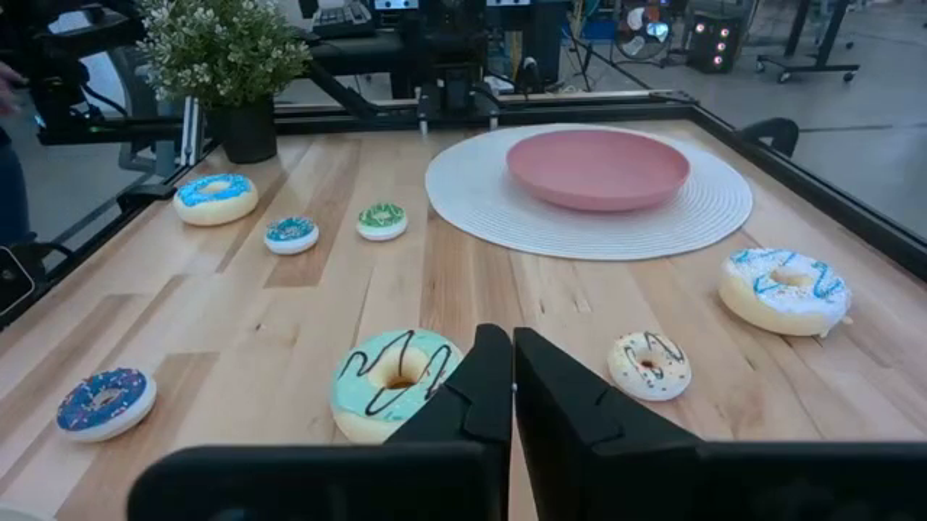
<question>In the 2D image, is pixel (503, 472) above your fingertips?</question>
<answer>No.</answer>
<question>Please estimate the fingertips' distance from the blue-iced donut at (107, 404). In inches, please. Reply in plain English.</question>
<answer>The distance separating the blue-iced donut at (107, 404) from the fingertips is 11.0 in.</answer>
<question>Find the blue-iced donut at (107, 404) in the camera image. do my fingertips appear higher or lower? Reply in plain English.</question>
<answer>The fingertips are higher in the camera image.</answer>
